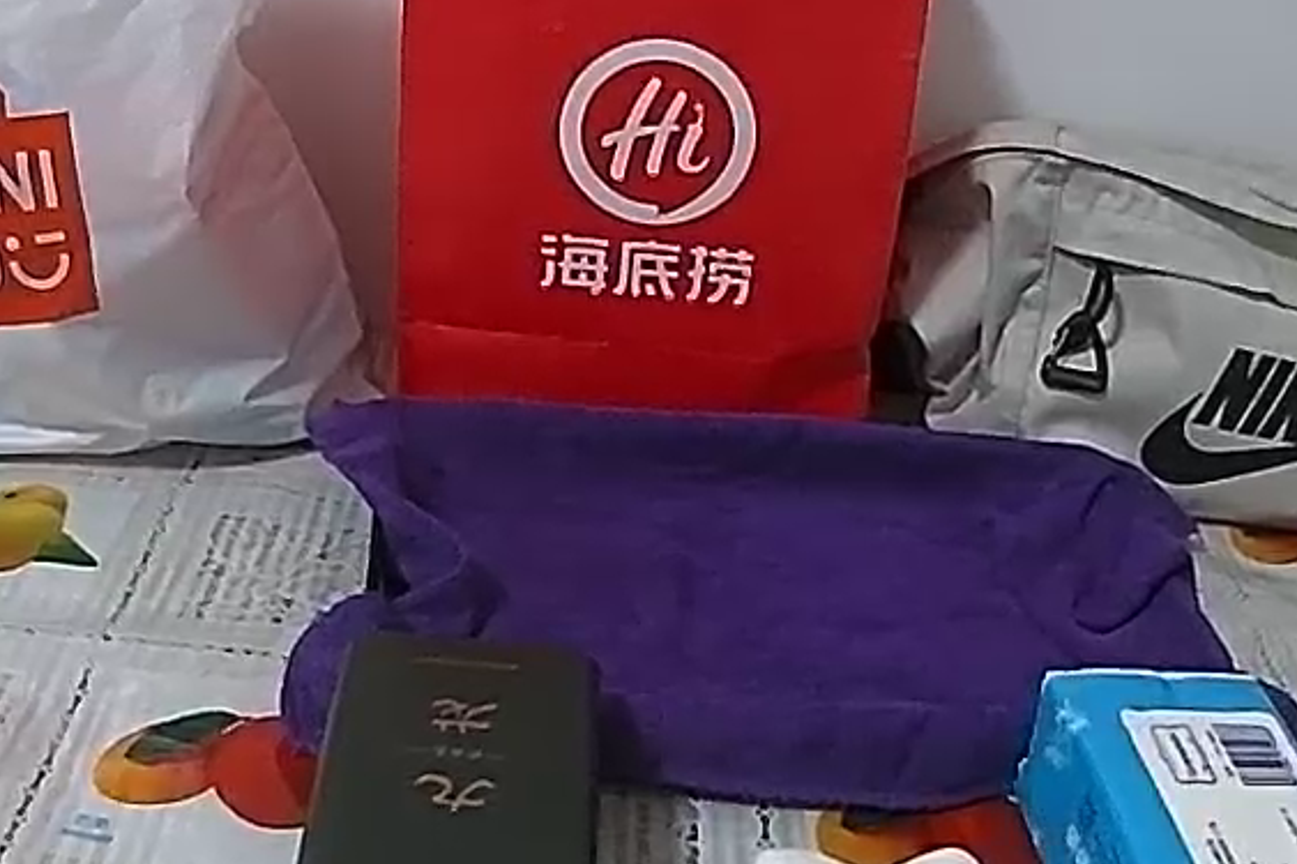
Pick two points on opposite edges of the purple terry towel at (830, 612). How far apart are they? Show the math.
True span ~ 34.0 cm
Endpoints: (380, 568), (1224, 652)
Span in pixels = sqrt((1224 - 380)**2 + (652 - 568)**2) = 848 px
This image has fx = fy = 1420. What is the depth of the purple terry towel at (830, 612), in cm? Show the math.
Depth = focal length * true span / span in pixels = 1420 * 34.0 / 848 = 56.9 cm
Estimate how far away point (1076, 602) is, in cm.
58.0
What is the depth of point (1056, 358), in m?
0.648
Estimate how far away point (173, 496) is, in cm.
61.1
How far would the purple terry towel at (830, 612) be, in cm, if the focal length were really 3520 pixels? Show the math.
Depth = focal length * true span / span in pixels = 3520 * 34.0 / 848 = 141.1 cm
